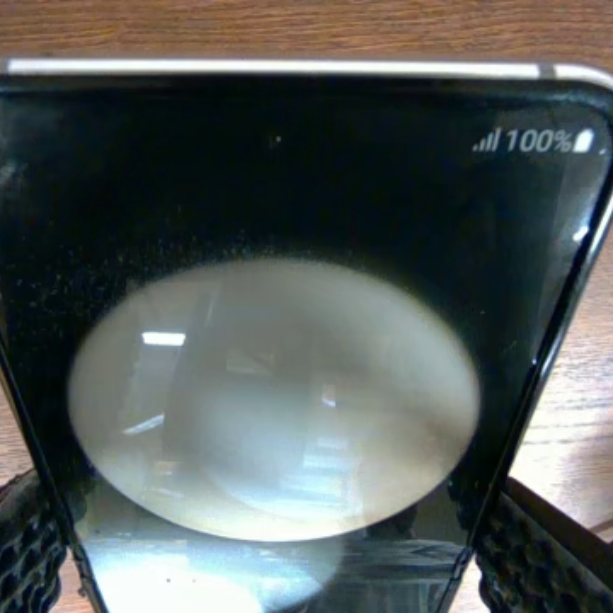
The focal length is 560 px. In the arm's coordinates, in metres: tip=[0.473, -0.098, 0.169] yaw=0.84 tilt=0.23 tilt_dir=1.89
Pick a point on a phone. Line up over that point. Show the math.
Phone: at (274, 246)
Where the gripper would land: (276, 502)
Gap right in the picture ≈ -0.003 m
Gap up in the picture ≈ 0.048 m
Picture right, in the arm's axes = (cos(yaw), sin(yaw)) = (cos(0.84), sin(0.84)) = (0.667, 0.745)
Picture up, in the arm's axes = (-sin(yaw), cos(yaw)) = (-0.745, 0.667)
Move = gap right × picture right + gap up × picture up = -0.003 × (0.667, 0.745) + 0.048 × (-0.745, 0.667) = (-0.038, 0.030) m
Goal = tip + move = (0.473, -0.098) + (-0.038, 0.030) = (0.435, -0.068) m
Length of the move = √((-0.038)² + 0.030²) = 0.048 m
Lined up already (within 0.02 m)? 0.048 ≥ 0.02, so no
